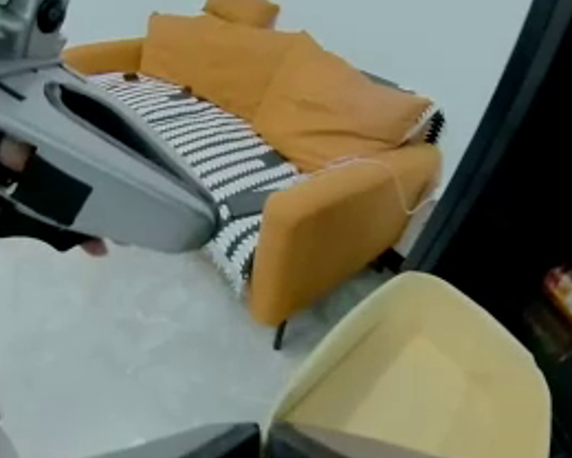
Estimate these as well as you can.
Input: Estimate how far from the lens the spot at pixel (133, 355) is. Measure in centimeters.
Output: 83.7
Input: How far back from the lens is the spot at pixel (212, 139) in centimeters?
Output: 107.8
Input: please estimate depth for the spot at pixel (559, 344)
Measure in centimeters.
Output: 40.7
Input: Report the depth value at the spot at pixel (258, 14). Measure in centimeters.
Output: 121.7
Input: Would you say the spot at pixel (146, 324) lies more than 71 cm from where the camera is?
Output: yes
